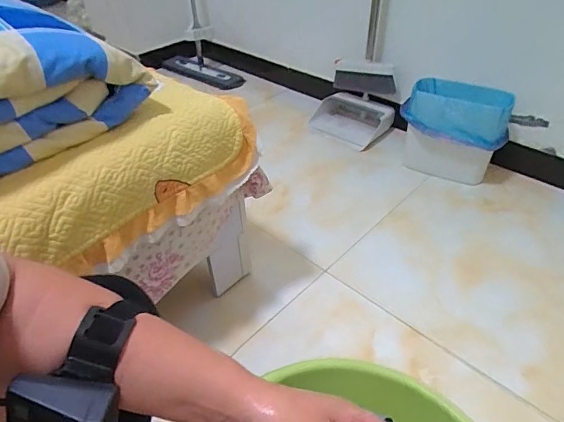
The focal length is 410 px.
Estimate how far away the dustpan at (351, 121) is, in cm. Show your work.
Endpoints: (322, 101), (387, 131)
Actual size ≈ 27.8 cm
Size in the image = √((387 − 322)² + (131 − 101)²) = 72 px
Depth = focal length × actual size ÷ size in the image = 410 × 27.8 ÷ 72 = 158.3 cm
